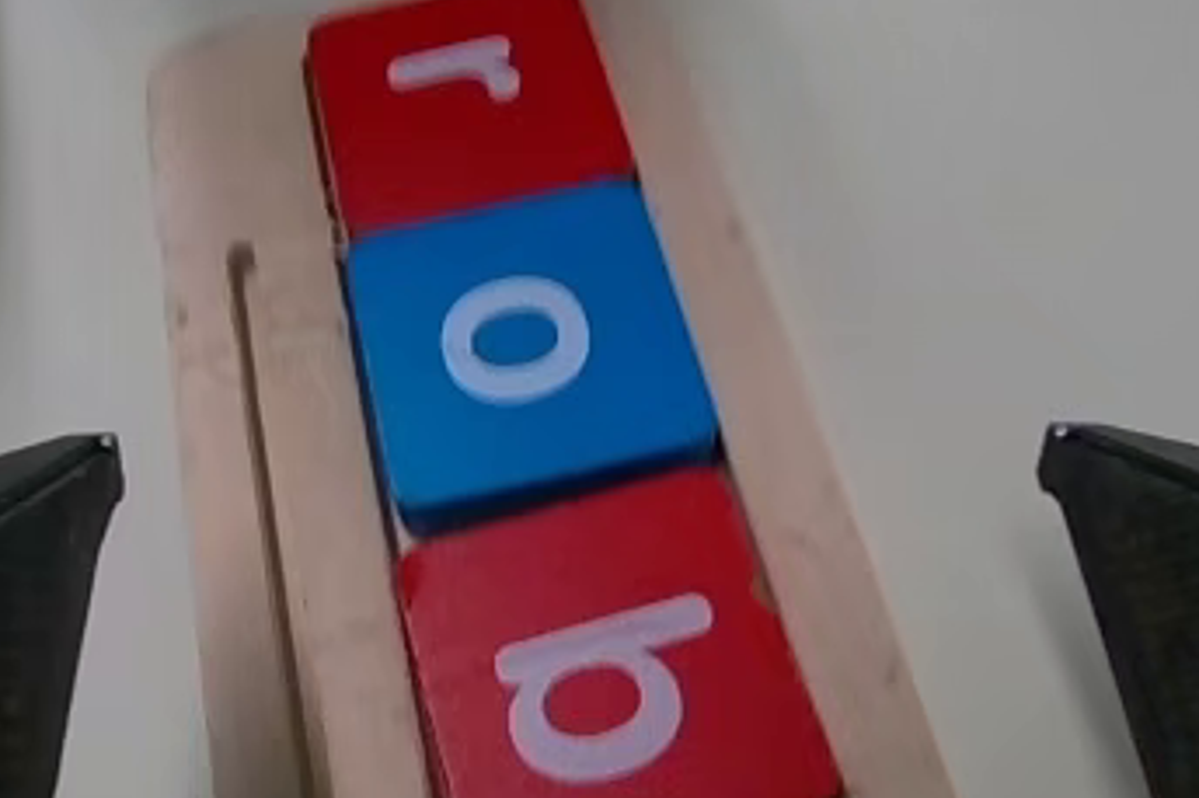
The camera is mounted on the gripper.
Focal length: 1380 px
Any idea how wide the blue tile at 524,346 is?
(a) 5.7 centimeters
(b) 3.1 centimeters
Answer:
(b)
